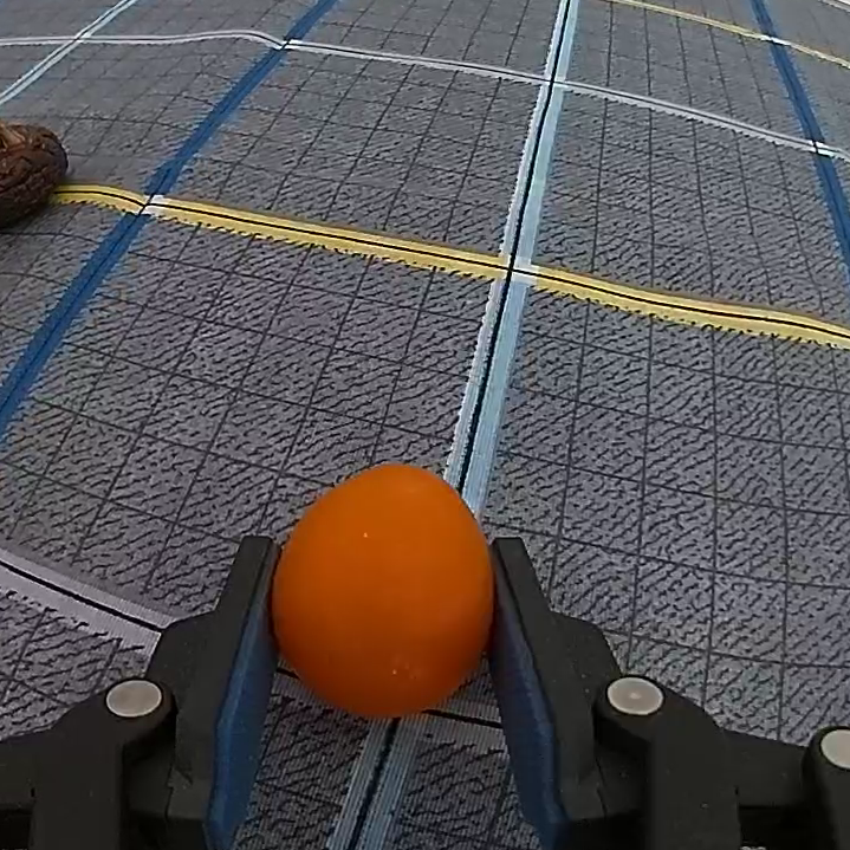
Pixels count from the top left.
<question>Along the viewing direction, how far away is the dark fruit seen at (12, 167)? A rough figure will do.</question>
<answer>Around 7in</answer>
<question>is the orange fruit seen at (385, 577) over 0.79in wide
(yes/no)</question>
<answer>Yes</answer>
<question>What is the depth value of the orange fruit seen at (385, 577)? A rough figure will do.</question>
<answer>Around 4in</answer>
